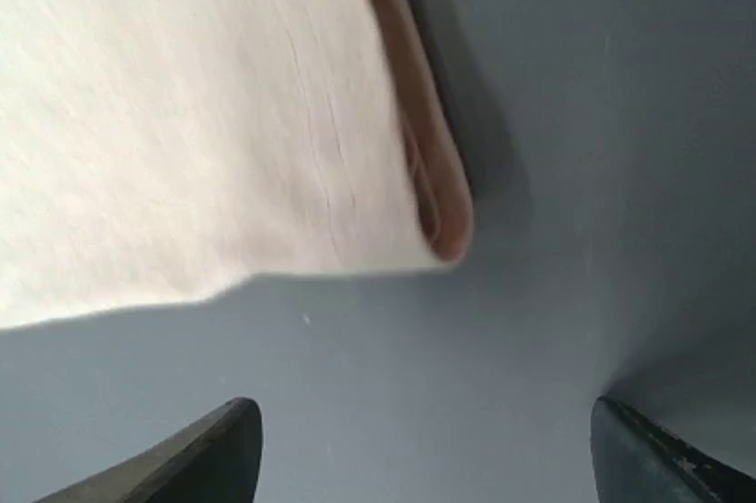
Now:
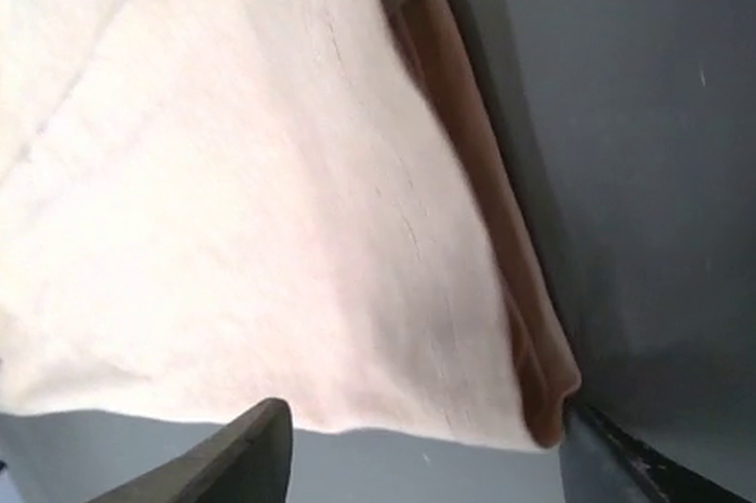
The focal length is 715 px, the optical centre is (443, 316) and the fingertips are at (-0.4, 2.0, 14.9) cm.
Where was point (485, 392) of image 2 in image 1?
[377, 205]
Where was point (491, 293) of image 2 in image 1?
[381, 91]
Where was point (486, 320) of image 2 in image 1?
[375, 123]
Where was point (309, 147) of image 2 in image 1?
out of view
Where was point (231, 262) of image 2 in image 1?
[71, 115]
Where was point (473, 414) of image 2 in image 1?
[363, 233]
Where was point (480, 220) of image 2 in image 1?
[367, 6]
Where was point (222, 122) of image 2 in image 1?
out of view
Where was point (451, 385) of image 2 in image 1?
[337, 205]
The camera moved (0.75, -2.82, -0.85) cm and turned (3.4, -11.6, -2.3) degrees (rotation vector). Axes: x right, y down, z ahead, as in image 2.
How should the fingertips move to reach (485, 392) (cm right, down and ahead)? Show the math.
In image 1: (377, 205)
Lens distortion: small
Corrected for the turn = (377, 205) rotated by (-3.4, 11.6, 2.3) degrees = (526, 248)
Parallax in y = 248 - 392 = -144 px
Pixels from centre = 248 - 316 = -68 px
Depth = (focal length · move down - pixels from centre · move ahead) / parallax = (715 · (-2.82) - (-68) · (-0.85)) / (-144) = (-2016.3 - 57.8) / (-144) = -2074.1 / (-144) = 14.4 cm
Right of the camera = (x - centre x) · depth / focal length = (485 - 443) · 14.4 / 715 = 0.8 cm
Down from the camera = (y - centre y) · depth / focal length = (392 - 316) · 14.4 / 715 = 1.5 cm
From the fingertips = (right, down, depth) - fingertips = (0.8, 1.5, 14.4) - (-0.4, 2.0, 14.9) = (1.2, -0.5, -0.5) cm
Would closing now pinch that exact spot? yes
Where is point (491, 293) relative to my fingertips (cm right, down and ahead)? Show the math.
In image 1: (381, 91)
Lens distortion: small
Corrected for the turn = (381, 91) rotated by (-3.4, 11.6, 2.3) degrees = (534, 137)
Parallax in y = 137 - 293 = -156 px
Pixels from centre = 137 - 316 = -179 px
Depth = (focal length · move down - pixels from centre · move ahead) / parallax = (715 · (-2.82) - (-179) · (-0.85)) / (-156) = (-2016.3 - 152.15) / (-156) = -2168.45 / (-156) = 13.9 cm
Right of the camera = (x - centre x) · depth / focal length = (491 - 443) · 13.9 / 715 = 0.9 cm
Down from the camera = (y - centre y) · depth / focal length = (293 - 316) · 13.9 / 715 = -0.4 cm
From the fingertips = (right, down, depth) - fingertips = (0.9, -0.4, 13.9) - (-0.4, 2.0, 14.9) = (1.3, -2.4, -1.0) cm
Would closing now pinch that exact spot? no
